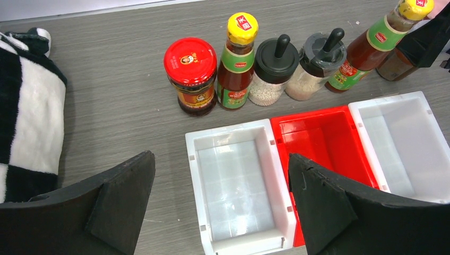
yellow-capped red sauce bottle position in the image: [236, 63]
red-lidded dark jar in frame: yep
